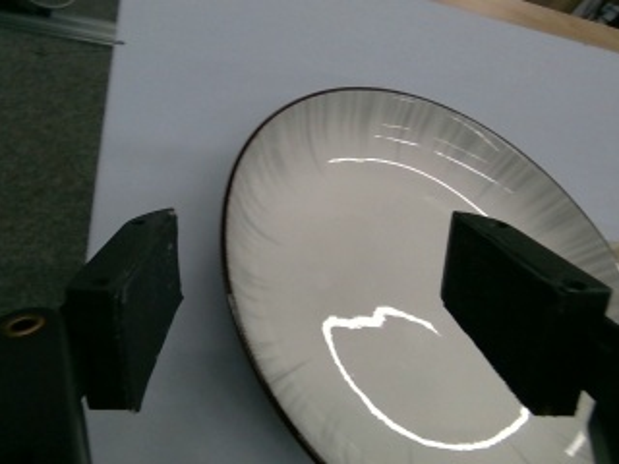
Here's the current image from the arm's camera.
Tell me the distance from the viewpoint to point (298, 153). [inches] 7.1 in.
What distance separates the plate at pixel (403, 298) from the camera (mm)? Its depth is about 177 mm.
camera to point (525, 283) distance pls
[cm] Depth: 8.0 cm.
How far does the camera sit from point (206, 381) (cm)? It's about 13.7 cm away.
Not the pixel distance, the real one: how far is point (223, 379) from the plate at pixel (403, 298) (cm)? Close to 8.1 cm.
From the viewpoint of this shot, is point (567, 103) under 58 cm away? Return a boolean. true
